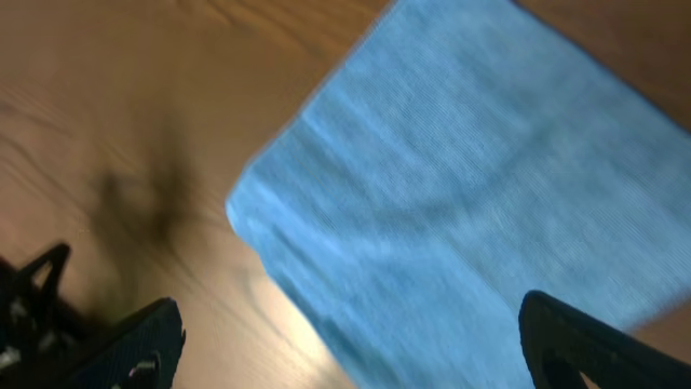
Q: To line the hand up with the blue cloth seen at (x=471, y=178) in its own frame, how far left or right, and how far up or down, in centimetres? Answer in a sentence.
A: Move the gripper 10.1 cm to the right and 3.4 cm down.
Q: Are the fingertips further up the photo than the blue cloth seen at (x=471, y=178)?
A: No.
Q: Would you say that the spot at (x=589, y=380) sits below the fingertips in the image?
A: Yes.
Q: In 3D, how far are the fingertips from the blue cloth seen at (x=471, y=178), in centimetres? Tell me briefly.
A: roughly 21.4 cm
